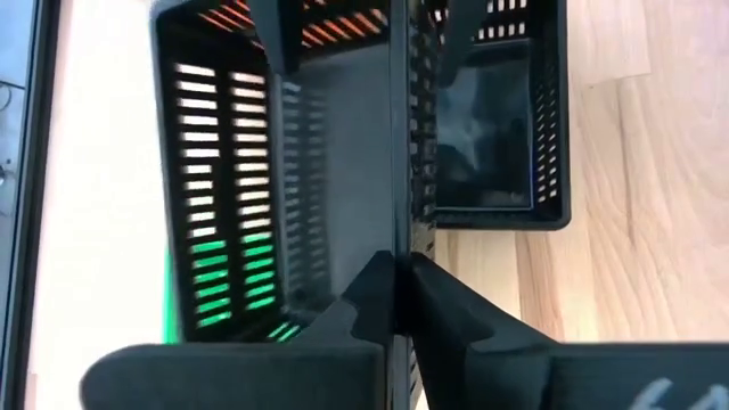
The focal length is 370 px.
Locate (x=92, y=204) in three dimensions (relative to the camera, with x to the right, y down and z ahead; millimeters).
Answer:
(-315, -4, 418)

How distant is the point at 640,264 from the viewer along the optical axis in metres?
0.237

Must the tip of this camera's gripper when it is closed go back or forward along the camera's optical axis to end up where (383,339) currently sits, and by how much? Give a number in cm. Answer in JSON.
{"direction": "back", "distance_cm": 5.0}

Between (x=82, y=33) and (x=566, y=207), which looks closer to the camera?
(x=566, y=207)

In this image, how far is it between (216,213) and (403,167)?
114 millimetres

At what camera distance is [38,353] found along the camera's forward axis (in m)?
0.419

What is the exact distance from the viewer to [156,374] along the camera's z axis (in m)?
0.036

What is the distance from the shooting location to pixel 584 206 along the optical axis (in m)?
0.252

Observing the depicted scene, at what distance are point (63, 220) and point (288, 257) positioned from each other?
15.60 inches

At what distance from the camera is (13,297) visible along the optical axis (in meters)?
0.421

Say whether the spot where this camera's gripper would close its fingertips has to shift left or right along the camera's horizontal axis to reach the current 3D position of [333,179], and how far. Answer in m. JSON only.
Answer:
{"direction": "left", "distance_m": 0.027}

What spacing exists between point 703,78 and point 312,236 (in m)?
0.270

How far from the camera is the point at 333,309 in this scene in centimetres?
7.1

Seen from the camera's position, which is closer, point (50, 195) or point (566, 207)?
point (566, 207)

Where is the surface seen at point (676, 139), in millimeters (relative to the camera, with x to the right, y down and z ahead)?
(202, -45, 239)

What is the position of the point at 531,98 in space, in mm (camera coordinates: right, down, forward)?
(118, -79, 266)

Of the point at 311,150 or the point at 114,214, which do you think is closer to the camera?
the point at 311,150

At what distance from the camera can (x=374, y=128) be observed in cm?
17.1

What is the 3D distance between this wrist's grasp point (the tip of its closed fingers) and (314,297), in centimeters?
9.6

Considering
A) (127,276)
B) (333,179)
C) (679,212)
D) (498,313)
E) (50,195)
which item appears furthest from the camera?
(50,195)

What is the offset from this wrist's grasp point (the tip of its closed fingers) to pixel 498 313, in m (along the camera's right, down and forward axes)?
(0.014, 0.000, -0.042)

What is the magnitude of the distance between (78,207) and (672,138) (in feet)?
1.876

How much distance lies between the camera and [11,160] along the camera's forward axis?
0.454m

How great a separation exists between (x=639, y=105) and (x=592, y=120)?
0.096 ft

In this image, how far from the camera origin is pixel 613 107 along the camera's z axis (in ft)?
0.829

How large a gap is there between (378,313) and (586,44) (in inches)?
11.18

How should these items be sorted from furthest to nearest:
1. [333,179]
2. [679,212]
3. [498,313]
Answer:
[679,212] > [333,179] > [498,313]
